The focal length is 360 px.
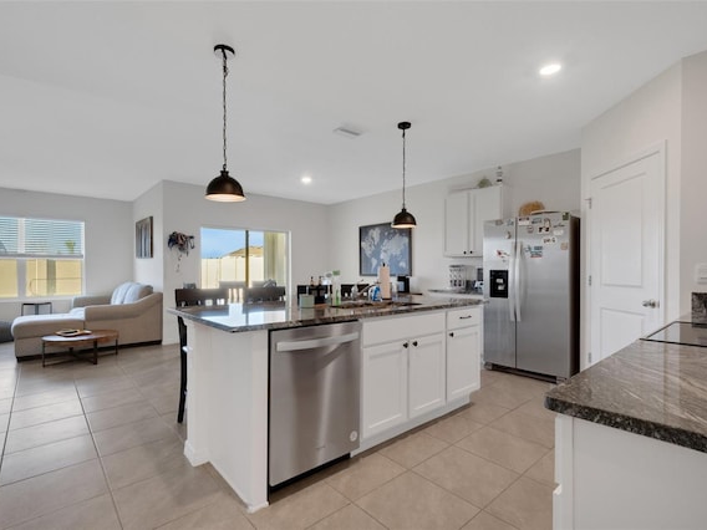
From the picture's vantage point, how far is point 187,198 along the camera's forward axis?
5.72 m

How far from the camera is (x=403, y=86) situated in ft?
8.82

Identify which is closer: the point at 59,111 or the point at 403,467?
the point at 403,467

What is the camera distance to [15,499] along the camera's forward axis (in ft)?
6.19

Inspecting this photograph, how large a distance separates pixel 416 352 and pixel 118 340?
467 centimetres

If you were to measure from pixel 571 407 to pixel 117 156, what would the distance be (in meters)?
5.21

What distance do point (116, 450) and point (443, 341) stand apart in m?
2.42

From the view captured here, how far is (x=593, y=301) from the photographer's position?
3.33 meters

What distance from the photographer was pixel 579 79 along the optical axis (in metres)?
2.58

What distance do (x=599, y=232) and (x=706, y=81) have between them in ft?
4.26

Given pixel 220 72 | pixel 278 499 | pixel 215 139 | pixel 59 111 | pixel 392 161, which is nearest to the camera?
pixel 278 499

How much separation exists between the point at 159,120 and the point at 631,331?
4481 millimetres

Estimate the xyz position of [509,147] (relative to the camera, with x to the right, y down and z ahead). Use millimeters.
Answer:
(1768, -1332, 4050)

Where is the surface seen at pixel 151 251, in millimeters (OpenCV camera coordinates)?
(-3364, -216, 5917)

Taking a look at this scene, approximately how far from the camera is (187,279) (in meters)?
5.74

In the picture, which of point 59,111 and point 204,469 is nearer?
point 204,469

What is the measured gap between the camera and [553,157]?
427 centimetres

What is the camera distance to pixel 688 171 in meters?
2.35

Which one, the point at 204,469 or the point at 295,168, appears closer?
the point at 204,469

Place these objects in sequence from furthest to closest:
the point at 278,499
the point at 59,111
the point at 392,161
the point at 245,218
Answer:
the point at 245,218
the point at 392,161
the point at 59,111
the point at 278,499

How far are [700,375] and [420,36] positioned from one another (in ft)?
6.82

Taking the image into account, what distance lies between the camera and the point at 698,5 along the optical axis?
189 cm

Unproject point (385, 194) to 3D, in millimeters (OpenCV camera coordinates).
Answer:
(577, -1283, 6518)
